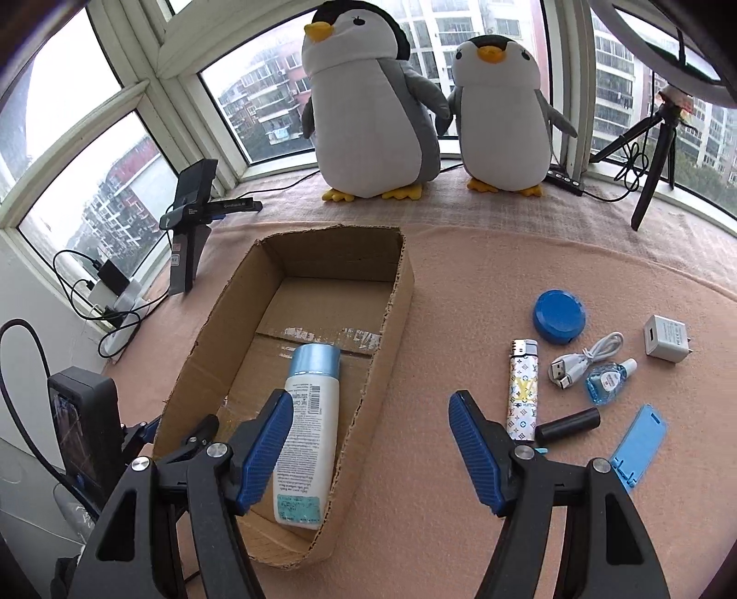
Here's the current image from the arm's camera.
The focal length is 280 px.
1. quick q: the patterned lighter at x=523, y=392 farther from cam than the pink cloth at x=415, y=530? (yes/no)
Yes.
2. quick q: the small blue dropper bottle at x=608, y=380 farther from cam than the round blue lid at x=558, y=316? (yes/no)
No.
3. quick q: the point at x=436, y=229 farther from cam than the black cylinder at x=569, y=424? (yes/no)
Yes.
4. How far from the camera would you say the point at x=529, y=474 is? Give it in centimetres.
6.1 cm.
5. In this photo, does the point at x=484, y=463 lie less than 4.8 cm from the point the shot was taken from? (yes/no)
No.
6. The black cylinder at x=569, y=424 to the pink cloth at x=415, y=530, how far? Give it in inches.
5.2 in.
